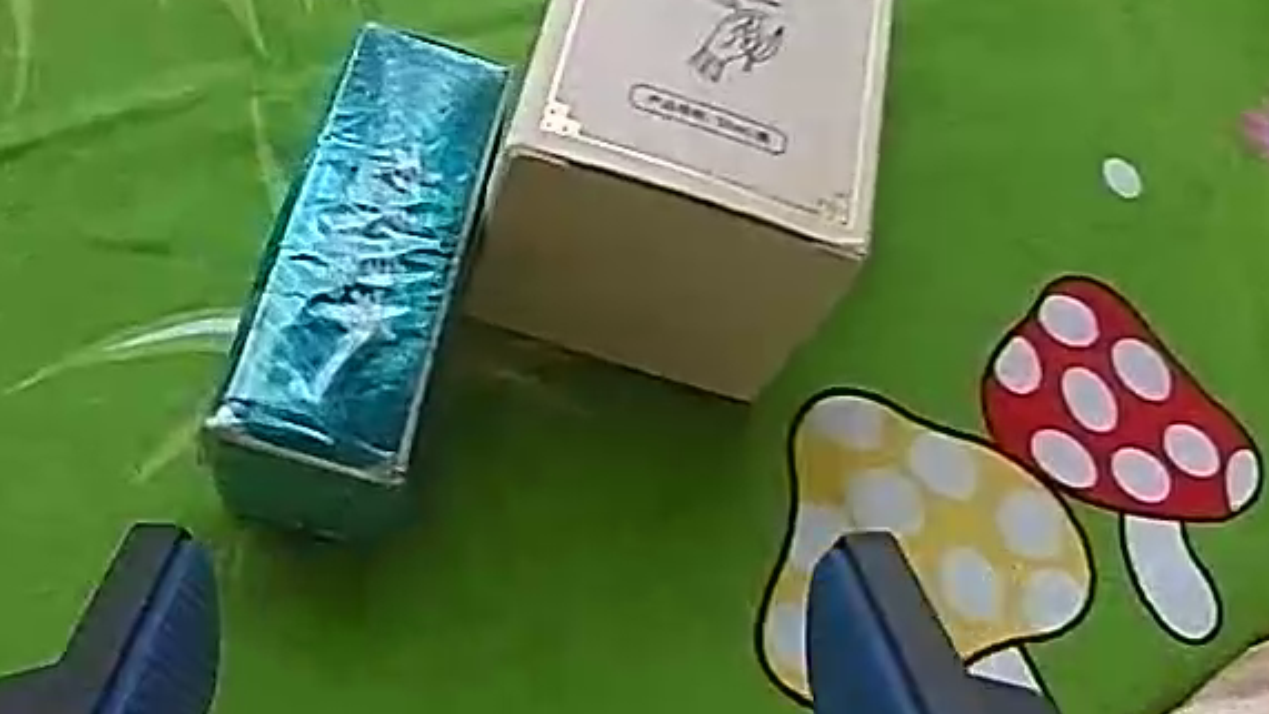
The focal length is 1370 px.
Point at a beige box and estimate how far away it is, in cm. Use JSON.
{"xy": [683, 179], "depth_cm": 18.1}
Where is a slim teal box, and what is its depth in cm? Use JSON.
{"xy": [312, 430], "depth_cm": 17.3}
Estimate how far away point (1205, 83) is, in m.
0.287
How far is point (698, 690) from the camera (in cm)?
19.6
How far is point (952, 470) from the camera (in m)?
0.224
